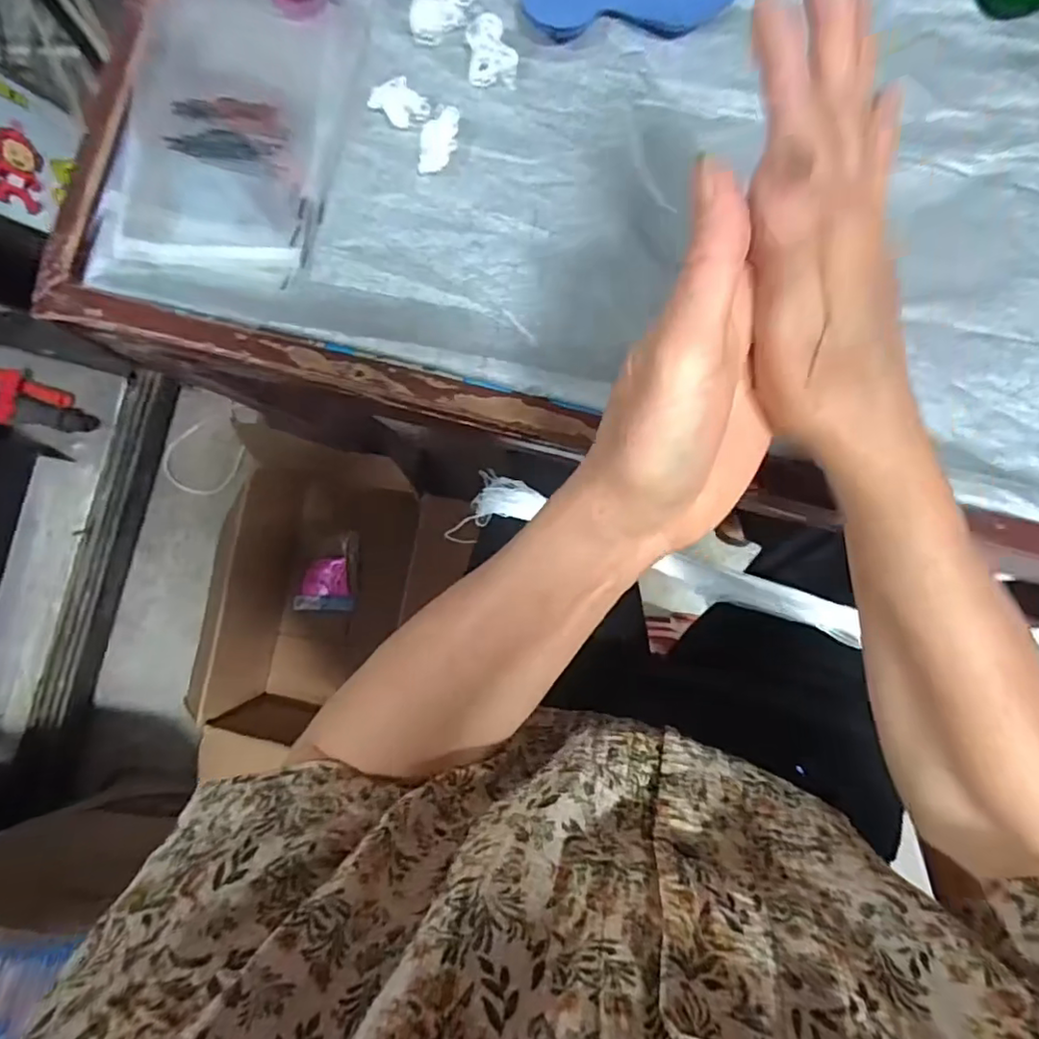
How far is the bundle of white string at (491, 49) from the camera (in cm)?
37.3
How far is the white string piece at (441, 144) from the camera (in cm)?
37.7
